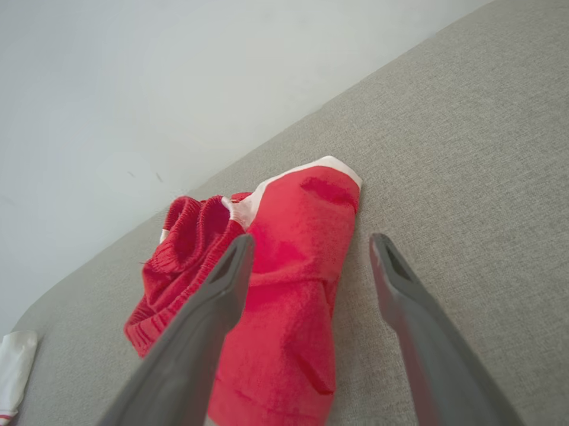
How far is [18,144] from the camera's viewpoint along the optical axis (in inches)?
20.16

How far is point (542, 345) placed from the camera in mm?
104

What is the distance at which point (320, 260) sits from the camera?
155 millimetres

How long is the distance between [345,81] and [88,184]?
474 mm

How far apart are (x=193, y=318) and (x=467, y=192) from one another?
0.17 meters

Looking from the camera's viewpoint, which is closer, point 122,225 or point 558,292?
point 558,292

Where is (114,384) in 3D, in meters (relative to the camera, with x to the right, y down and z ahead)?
(-0.143, 0.145, 0.250)

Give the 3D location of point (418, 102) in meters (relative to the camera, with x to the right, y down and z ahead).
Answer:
(0.113, -0.094, 0.243)

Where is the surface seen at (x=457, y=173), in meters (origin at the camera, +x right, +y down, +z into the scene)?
(0.111, -0.026, 0.178)

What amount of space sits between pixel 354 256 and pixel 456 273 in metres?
0.06

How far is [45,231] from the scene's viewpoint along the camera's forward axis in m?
0.63

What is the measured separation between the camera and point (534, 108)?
17.2 cm

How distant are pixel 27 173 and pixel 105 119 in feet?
0.62

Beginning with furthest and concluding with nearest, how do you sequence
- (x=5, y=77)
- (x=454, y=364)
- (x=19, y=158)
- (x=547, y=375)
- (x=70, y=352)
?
(x=19, y=158) > (x=5, y=77) > (x=70, y=352) > (x=547, y=375) > (x=454, y=364)

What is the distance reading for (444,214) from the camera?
166mm

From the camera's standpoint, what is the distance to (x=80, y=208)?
1.949ft

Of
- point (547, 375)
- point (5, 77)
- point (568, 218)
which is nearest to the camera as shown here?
point (547, 375)

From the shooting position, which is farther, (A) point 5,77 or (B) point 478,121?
(A) point 5,77

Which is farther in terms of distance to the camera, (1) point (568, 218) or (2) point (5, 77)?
(2) point (5, 77)

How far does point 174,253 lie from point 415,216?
0.15 metres

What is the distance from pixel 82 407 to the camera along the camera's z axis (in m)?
0.26

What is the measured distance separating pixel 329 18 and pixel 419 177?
0.30 metres

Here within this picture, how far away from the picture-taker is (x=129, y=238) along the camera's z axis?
46.1 centimetres
